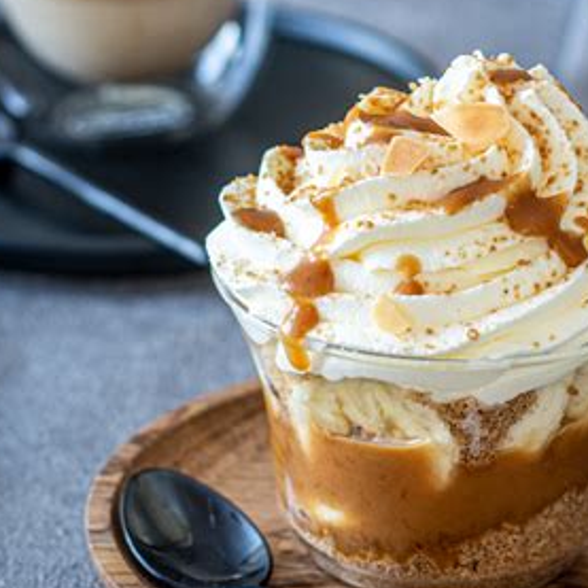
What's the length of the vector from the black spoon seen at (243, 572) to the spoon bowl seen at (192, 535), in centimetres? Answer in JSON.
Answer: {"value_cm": 1.5}
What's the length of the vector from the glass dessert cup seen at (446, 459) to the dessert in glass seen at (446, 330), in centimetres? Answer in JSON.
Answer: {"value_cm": 2.6}
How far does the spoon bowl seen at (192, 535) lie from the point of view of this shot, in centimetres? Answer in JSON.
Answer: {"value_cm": 62.9}
